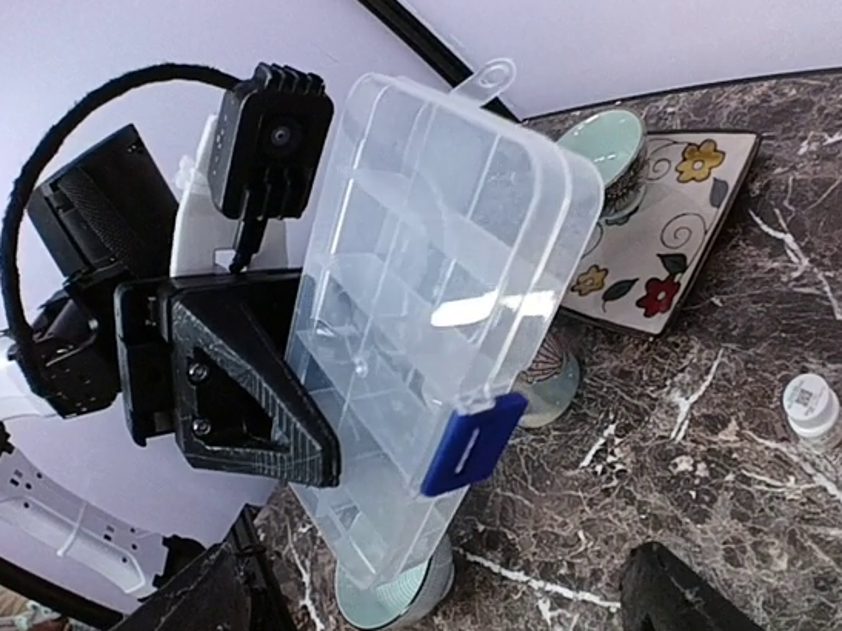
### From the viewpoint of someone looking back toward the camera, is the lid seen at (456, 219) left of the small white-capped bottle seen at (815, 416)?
no

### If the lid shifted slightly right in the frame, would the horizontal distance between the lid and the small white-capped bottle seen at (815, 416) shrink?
yes

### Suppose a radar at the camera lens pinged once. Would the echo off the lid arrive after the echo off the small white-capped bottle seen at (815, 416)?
no

